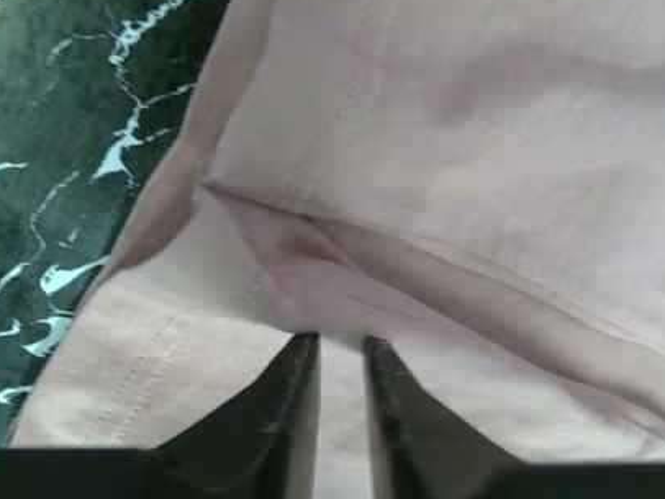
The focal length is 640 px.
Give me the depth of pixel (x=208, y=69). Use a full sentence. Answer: Pixel (x=208, y=69) appears at a camera distance of 142 millimetres.
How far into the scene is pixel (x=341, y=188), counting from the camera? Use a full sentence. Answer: By my estimate, pixel (x=341, y=188) is 157 millimetres from the camera.
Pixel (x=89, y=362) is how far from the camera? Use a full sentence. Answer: Along the camera's viewing axis, pixel (x=89, y=362) is 168 millimetres out.
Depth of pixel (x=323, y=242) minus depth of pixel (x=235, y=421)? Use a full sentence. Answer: From the camera, pixel (x=323, y=242) is more distant than pixel (x=235, y=421) by 70 millimetres.
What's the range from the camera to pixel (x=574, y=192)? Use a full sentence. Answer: The scene depth at pixel (x=574, y=192) is 177 millimetres.
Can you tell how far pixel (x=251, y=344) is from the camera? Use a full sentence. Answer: Seen from the camera, pixel (x=251, y=344) lies at a depth of 169 millimetres.
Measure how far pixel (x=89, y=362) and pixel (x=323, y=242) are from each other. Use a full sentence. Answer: The distance from pixel (x=89, y=362) to pixel (x=323, y=242) is 69 millimetres.
